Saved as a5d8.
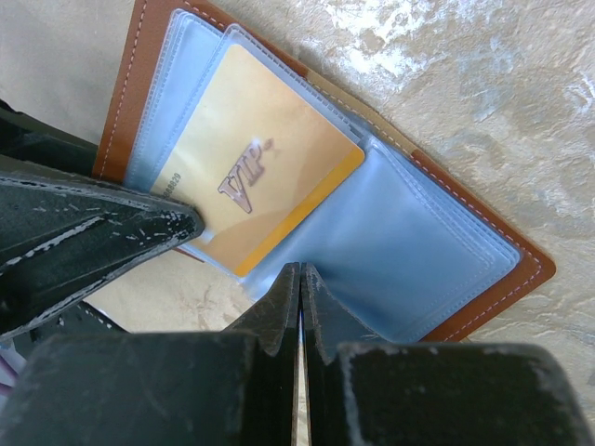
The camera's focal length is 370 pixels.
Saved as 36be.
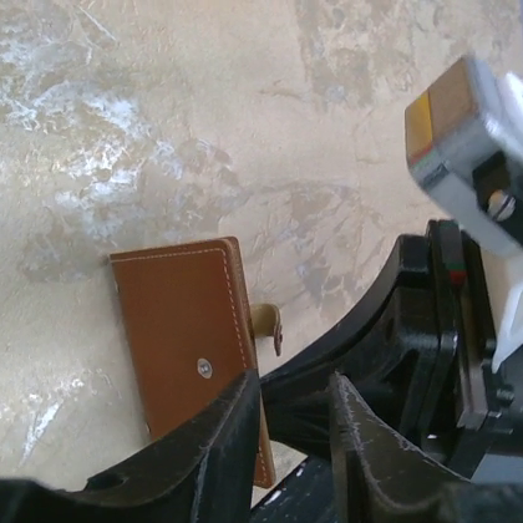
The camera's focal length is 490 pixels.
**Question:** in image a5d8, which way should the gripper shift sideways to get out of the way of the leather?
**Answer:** Left.

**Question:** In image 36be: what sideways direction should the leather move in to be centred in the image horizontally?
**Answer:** Right.

